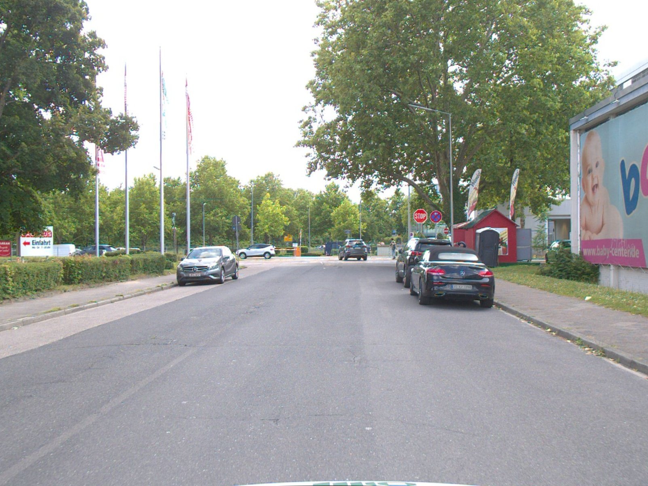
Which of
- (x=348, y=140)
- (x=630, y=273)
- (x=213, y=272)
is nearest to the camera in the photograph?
(x=213, y=272)

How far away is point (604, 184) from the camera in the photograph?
28.9 m

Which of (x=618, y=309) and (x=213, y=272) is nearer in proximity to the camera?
(x=618, y=309)

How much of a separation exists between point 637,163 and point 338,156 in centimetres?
2582

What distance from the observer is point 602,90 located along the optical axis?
3920 centimetres

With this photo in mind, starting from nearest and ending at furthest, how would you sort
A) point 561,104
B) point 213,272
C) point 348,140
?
point 213,272 < point 561,104 < point 348,140

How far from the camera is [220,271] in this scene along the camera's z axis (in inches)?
998

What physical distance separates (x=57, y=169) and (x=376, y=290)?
19.5 m

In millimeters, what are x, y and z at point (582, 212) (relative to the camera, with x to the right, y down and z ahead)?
(12547, -1387, 31570)

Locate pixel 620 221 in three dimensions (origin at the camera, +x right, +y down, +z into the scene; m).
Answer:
(12.35, -0.84, 27.12)

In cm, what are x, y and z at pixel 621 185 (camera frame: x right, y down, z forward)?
(1233, -226, 2703)

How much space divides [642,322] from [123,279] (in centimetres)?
1992

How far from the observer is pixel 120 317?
567 inches

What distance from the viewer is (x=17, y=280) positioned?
59.2 feet

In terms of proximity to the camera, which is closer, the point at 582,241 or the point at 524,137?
the point at 582,241

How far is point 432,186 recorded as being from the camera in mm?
48651

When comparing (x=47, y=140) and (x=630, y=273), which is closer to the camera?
(x=630, y=273)

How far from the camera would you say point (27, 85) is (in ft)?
114

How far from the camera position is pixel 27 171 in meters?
34.5

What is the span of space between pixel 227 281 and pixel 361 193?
2482cm

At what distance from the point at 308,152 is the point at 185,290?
27925 mm

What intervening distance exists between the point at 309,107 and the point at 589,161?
23.6m

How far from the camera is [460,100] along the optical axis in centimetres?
4485
